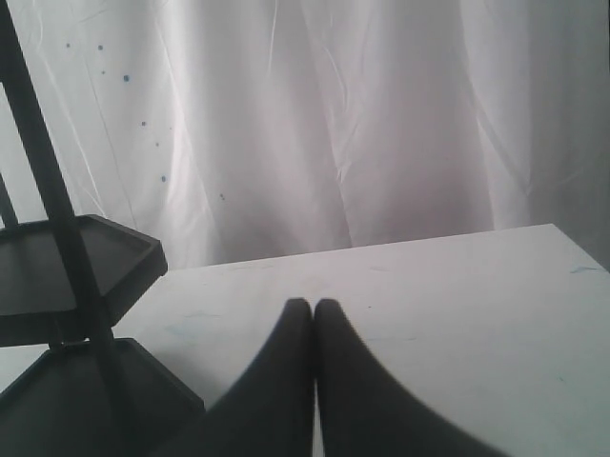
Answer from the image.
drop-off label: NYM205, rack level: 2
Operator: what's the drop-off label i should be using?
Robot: the drop-off label is NYM205.
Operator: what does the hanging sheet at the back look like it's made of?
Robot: it looks like thin fabric or plastic sheeting.
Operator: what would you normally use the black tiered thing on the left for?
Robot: it looks like a rack or shelf, so it'd be for holding or storing things.
Operator: For this image, determine the depth of the table near (457, 286). Measure in mm. Roughly is fine. Tell me briefly.
Robot: 591 mm.
Operator: Does the spot at (36, 154) sit beyond the 100 mm mark from the camera?
Robot: yep
Operator: the spot at (592, 393) vs the white curtain near (333, 124), which is further away
Tell me briefly.
Robot: Looks like the white curtain near (333, 124).
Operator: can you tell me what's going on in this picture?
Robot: a mostly bare white surface sits in front of a hanging white backdrop, with a black tiered rack on the left and a dark gripper poking in from the bottom.
